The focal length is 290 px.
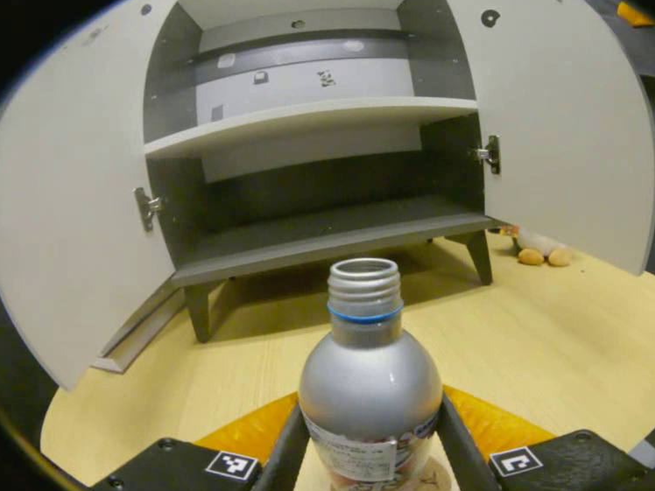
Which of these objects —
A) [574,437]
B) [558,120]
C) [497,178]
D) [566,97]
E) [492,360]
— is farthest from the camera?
[497,178]

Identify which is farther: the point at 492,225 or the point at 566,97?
the point at 492,225

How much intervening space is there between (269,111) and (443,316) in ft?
1.174

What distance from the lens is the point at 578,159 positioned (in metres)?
0.167

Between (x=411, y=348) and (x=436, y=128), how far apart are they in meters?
0.474

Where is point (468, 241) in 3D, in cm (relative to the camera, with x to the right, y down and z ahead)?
(19.8, -0.9, 35.8)

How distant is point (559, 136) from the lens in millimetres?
181

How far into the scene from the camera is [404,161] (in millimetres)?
542

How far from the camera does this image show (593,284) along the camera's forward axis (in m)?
0.294

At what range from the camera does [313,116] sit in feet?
1.030

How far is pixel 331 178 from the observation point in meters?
0.545

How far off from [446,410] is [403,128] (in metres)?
0.567

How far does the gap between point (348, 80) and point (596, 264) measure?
66.8 cm

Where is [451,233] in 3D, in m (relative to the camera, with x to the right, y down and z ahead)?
(0.150, -0.019, 0.318)

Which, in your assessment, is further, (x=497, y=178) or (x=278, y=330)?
(x=278, y=330)

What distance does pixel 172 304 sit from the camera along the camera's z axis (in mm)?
475

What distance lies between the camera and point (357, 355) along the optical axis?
0.095m

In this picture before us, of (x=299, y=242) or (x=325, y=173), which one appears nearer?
(x=299, y=242)

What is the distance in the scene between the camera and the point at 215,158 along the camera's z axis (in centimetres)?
51.4

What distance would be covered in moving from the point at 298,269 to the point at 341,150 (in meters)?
0.285

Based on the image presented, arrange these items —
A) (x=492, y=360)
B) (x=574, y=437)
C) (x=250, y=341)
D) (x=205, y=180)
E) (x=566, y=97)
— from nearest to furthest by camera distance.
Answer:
(x=574, y=437) → (x=566, y=97) → (x=492, y=360) → (x=250, y=341) → (x=205, y=180)

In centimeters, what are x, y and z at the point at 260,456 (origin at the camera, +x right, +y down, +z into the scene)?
(-3.0, 8.6, 7.3)

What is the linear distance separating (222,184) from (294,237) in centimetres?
26.1
